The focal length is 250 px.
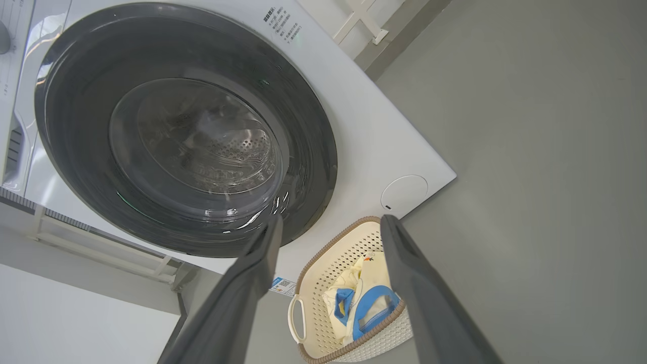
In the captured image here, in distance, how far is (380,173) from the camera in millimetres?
501

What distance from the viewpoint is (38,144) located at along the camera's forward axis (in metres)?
0.40

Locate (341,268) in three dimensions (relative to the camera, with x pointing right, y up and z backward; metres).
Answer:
(0.046, -0.210, -0.594)

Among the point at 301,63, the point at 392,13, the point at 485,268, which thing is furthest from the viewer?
the point at 392,13

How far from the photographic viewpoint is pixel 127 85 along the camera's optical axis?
1.162 ft

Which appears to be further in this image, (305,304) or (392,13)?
(392,13)

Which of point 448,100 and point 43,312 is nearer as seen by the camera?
point 448,100

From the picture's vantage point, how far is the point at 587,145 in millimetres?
395

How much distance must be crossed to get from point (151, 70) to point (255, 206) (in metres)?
0.29

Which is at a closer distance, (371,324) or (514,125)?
(371,324)

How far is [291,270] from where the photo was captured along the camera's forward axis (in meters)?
0.66

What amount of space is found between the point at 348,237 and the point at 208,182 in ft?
1.04

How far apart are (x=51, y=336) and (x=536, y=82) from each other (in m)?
2.46

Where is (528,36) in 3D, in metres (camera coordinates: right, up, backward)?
(0.513, 0.355, -0.603)

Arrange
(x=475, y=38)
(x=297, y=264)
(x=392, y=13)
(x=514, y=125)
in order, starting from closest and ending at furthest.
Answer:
(x=514, y=125) < (x=297, y=264) < (x=475, y=38) < (x=392, y=13)

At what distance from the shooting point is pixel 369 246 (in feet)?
1.83

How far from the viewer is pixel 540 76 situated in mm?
525

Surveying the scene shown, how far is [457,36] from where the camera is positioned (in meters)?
0.84

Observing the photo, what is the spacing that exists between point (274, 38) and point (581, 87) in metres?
0.56

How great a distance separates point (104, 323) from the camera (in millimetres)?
1478

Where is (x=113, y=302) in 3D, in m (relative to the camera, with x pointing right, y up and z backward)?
(-1.240, -0.735, -1.451)

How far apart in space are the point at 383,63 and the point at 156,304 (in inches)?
75.81

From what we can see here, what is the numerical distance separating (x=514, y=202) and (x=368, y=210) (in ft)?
0.88
